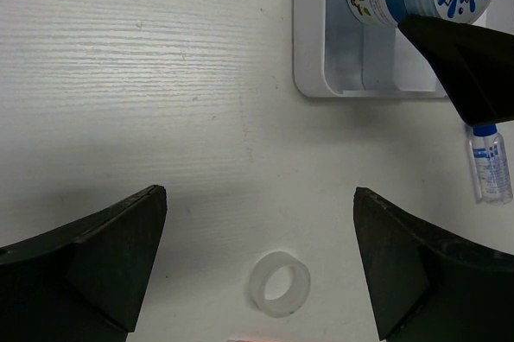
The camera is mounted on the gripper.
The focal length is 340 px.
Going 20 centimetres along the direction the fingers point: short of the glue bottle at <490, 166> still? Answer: No.
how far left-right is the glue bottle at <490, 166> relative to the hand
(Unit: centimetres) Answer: Should be 25.8 centimetres right.
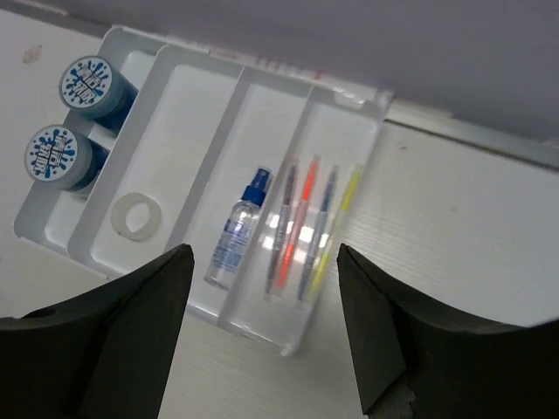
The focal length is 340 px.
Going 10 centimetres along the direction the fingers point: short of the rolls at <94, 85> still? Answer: Yes.
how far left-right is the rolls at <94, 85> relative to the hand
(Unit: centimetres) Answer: Should be 18.7 centimetres left.
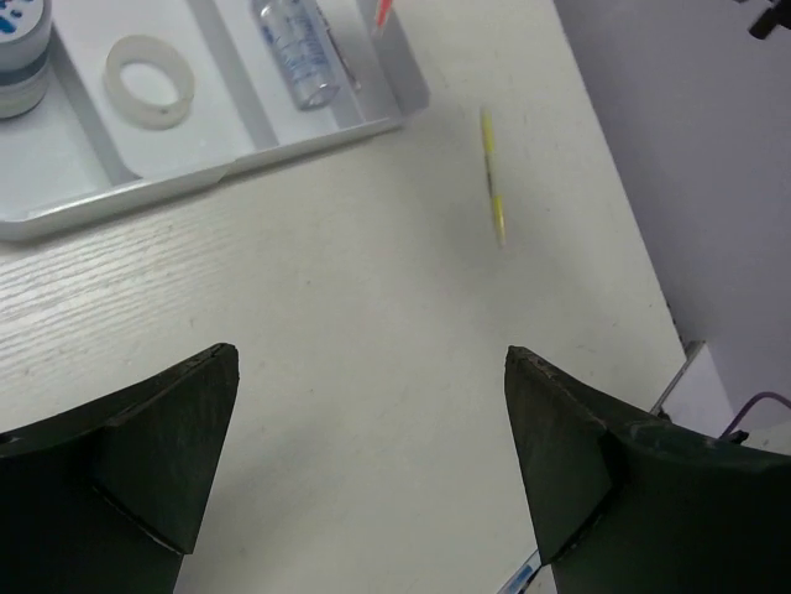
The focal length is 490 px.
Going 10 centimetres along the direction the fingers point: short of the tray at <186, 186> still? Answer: Yes.
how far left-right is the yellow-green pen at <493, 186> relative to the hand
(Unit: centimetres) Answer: Should be 11.6 centimetres right.
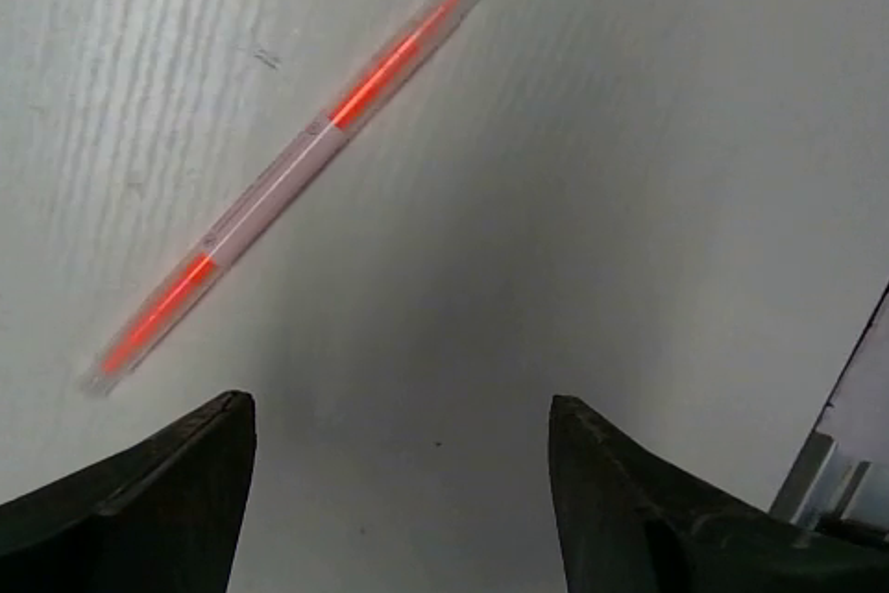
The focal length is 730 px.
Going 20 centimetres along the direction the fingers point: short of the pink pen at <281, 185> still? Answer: No.
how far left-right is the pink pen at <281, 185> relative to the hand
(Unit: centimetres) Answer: Should be 3.4 centimetres left.
